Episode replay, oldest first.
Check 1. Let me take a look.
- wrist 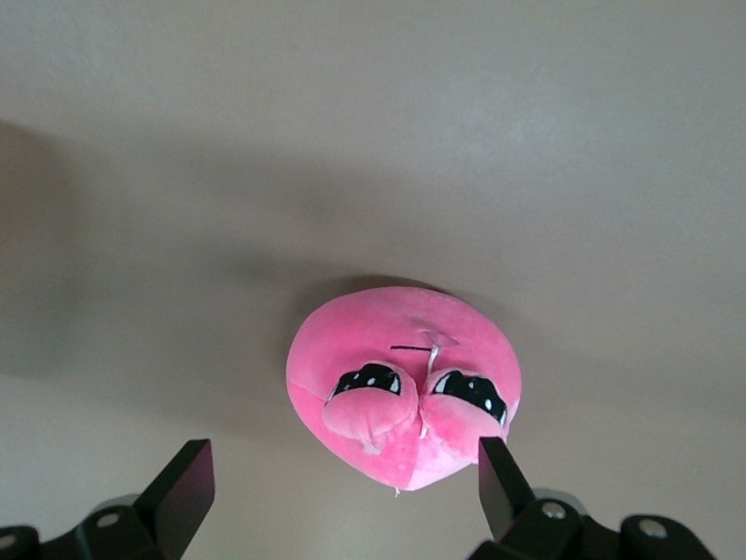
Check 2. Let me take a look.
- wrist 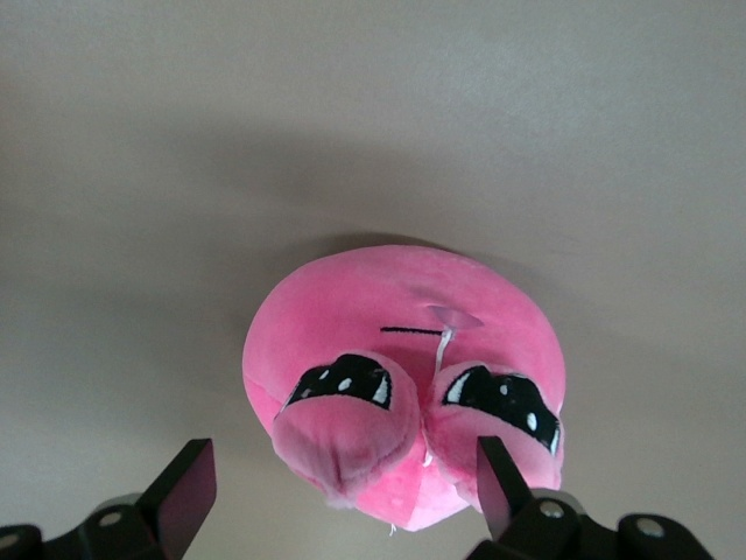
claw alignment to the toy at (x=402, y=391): right 22 mm, up 13 mm
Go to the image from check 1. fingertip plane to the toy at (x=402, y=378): 105 mm
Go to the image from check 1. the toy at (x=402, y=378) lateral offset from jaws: right 28 mm
